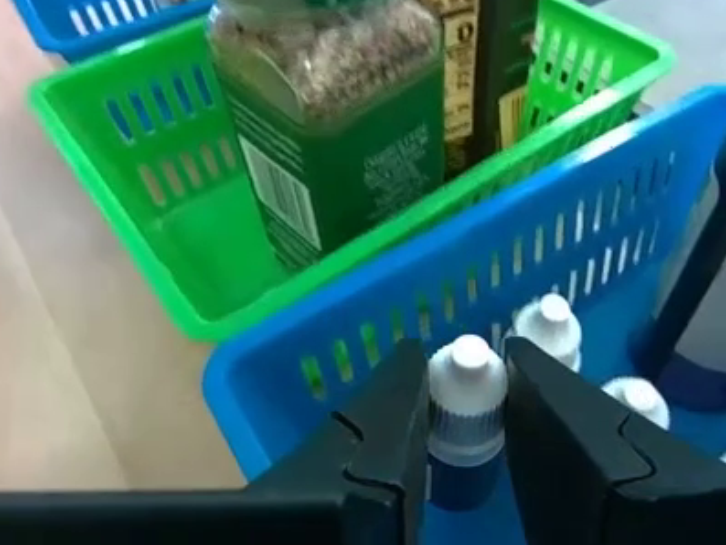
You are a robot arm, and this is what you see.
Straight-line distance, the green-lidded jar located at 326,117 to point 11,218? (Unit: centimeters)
15.6
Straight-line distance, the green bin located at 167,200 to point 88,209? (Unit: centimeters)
3.6
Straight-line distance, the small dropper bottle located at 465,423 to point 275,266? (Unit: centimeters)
11.6
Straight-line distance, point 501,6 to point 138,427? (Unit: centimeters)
15.0
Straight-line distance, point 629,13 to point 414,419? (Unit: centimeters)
218.0
